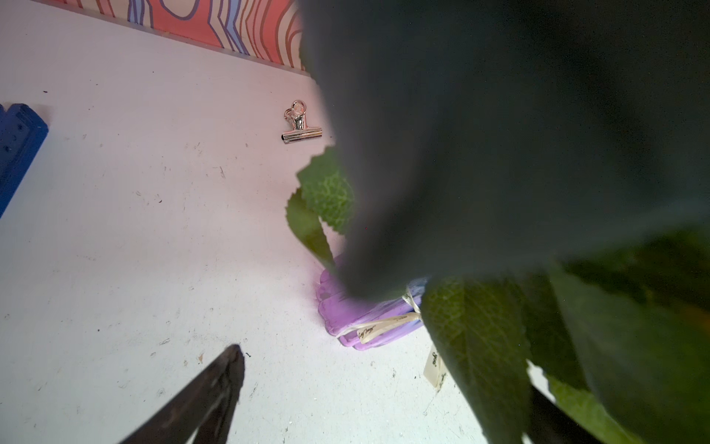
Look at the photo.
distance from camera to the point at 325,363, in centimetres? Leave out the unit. 28.0
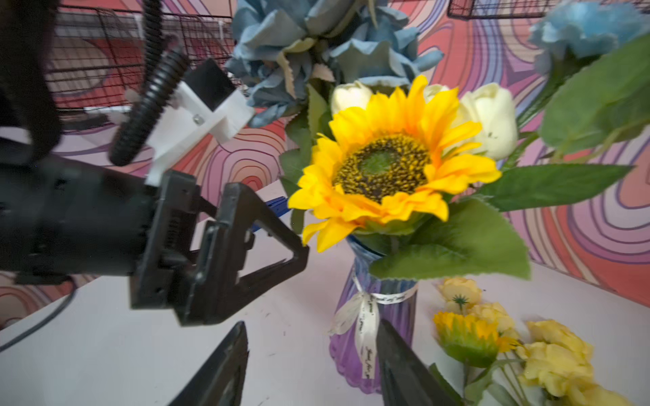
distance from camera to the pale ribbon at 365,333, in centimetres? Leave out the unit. 19.2
